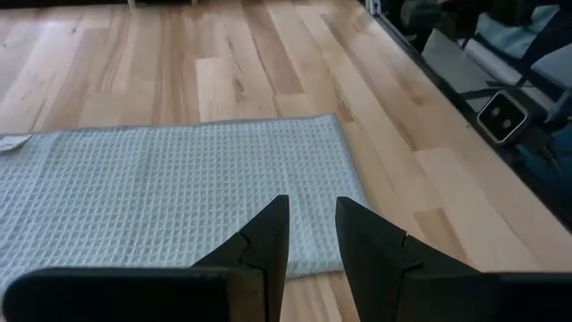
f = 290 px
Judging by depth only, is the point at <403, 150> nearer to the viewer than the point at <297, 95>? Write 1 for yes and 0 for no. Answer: 1
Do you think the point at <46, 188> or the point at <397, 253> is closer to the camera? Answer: The point at <397, 253>
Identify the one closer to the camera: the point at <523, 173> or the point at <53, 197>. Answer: The point at <53, 197>
